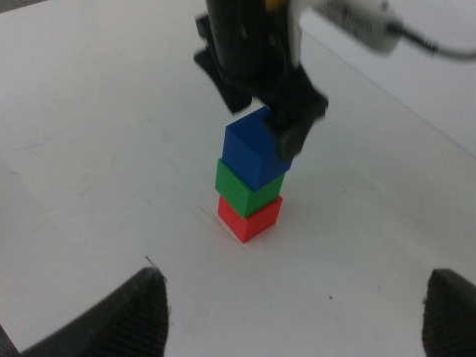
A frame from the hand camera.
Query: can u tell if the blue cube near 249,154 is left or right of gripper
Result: Easy: left.
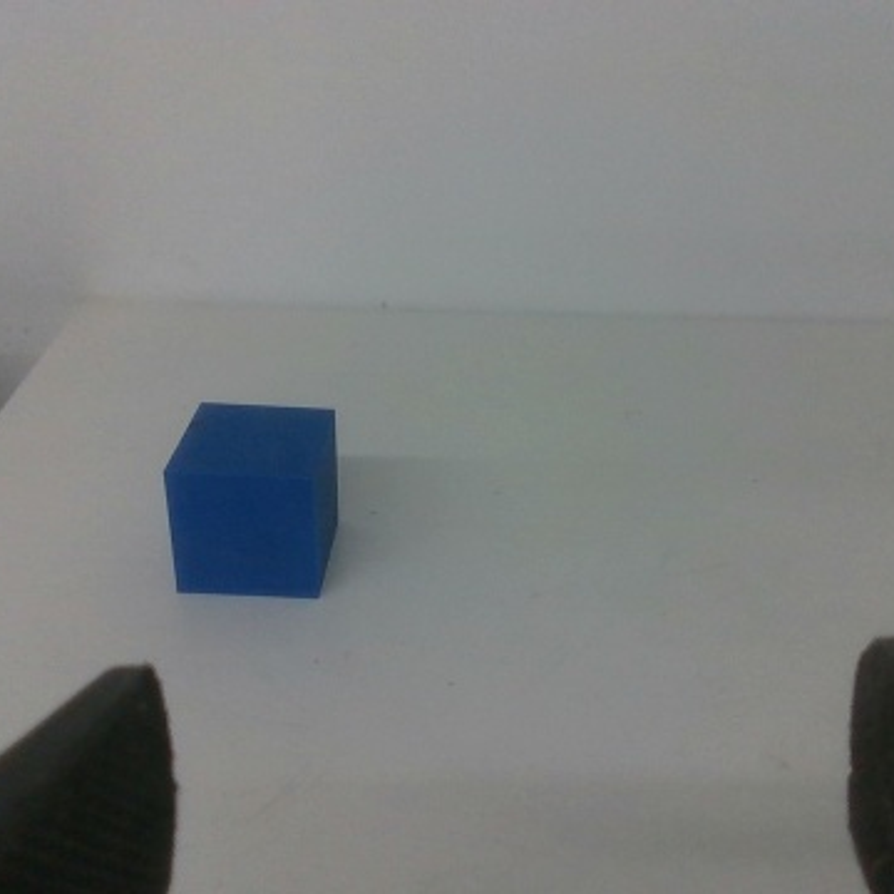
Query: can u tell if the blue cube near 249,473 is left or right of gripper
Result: Easy: left.
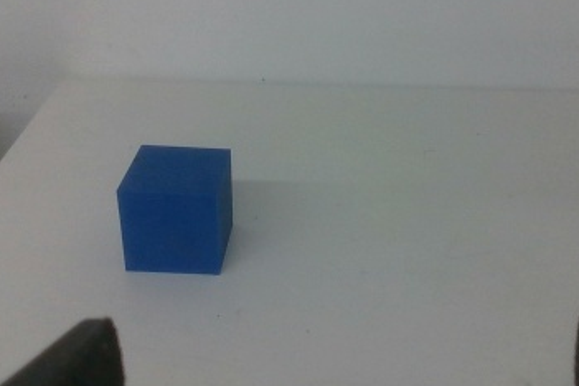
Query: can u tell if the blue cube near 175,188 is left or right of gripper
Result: Easy: left.
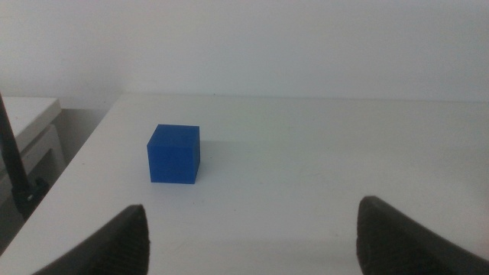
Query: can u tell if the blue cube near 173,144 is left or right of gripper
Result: Easy: left.
